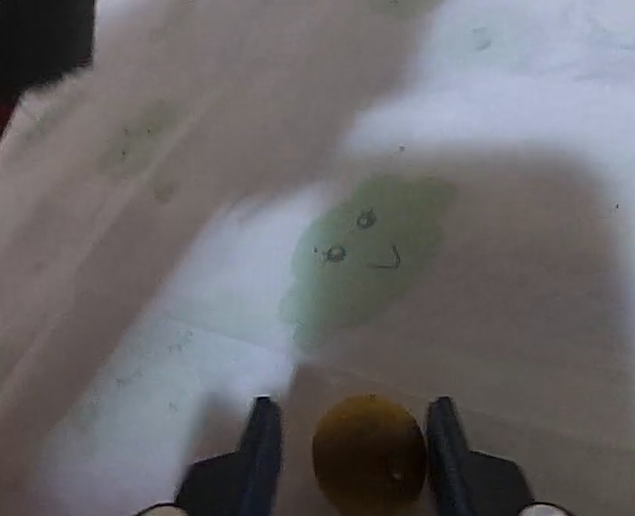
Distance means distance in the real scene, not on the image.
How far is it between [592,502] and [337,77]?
0.207m

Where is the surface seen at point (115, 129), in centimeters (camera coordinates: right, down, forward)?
(-11.4, -7.3, 29.6)

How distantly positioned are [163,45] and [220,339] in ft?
0.882

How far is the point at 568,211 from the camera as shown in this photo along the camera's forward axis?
0.158 m

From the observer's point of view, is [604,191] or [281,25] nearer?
[604,191]

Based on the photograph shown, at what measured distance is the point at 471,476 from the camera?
8.8cm

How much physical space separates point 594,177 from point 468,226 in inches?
1.79

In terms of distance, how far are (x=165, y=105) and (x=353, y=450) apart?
236 mm

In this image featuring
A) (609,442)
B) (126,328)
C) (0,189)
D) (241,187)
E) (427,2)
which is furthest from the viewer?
(0,189)

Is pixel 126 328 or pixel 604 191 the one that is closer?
pixel 604 191

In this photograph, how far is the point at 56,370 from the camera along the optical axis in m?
0.188

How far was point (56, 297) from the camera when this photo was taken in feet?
0.706

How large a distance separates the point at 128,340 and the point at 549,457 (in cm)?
13.8

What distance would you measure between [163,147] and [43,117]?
0.161m

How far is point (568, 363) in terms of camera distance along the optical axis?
129mm

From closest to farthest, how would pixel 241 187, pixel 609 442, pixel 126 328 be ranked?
pixel 609 442
pixel 126 328
pixel 241 187

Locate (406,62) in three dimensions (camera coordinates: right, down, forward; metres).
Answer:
(0.039, -0.088, 0.240)

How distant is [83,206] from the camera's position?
0.253m

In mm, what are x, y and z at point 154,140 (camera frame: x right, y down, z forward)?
(-82, -59, 269)

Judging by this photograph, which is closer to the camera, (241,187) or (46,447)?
(46,447)

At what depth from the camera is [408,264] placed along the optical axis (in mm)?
166

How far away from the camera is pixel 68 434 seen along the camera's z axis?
16.6 cm

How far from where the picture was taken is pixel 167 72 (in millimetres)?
322
